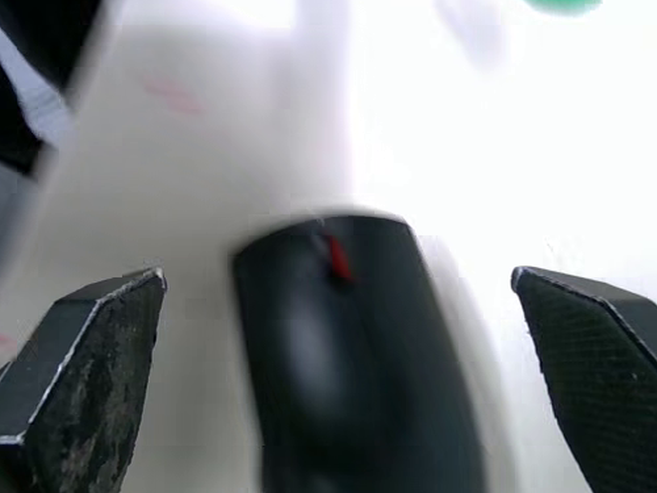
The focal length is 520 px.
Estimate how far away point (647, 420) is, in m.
0.06
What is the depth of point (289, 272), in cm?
15.1
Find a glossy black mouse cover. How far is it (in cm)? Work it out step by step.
Location: (350, 328)
Edges: (258, 412), (464, 384)
Apparent size = sqrt((464 - 258)^2 + (412 - 384)^2) = 208 px
True size ≈ 5.8 cm
Depth = focal length * true size / apparent size = 520 * 5.8 / 208 = 14.5 cm
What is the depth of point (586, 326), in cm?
7.6
